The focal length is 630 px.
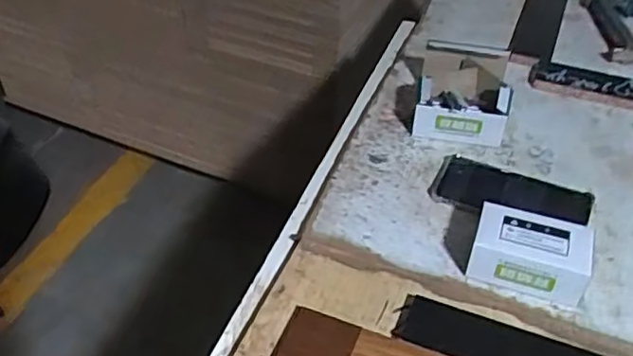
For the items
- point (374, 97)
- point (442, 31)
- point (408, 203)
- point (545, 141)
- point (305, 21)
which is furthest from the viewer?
point (305, 21)

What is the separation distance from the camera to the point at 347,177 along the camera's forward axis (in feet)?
2.49

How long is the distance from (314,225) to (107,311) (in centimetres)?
106.7

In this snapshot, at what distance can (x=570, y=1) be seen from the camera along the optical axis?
1.06 meters

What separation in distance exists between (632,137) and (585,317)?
0.31 m

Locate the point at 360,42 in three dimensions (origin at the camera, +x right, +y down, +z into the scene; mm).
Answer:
(103, -318, 1486)

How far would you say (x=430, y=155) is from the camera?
31.02 inches

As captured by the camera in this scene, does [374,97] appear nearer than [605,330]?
No

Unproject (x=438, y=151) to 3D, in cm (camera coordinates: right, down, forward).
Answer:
(15.2, -3.4, 79.0)

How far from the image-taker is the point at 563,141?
81.0 cm

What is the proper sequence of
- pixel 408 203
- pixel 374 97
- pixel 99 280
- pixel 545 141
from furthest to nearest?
1. pixel 99 280
2. pixel 374 97
3. pixel 545 141
4. pixel 408 203

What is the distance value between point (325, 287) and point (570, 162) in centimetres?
35.7

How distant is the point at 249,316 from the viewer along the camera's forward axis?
63.3cm

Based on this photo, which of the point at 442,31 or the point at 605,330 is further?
the point at 442,31

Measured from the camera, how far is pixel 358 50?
4.909ft

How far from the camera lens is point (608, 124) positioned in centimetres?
84.5

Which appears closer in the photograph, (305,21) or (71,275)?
(305,21)

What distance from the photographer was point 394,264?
2.163 ft

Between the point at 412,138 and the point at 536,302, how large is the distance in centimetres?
26.3

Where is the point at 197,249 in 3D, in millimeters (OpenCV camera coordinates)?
(-346, 208, 1845)

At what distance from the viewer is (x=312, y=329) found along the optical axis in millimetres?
589

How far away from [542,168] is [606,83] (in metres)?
0.20

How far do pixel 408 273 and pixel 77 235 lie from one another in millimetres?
1469
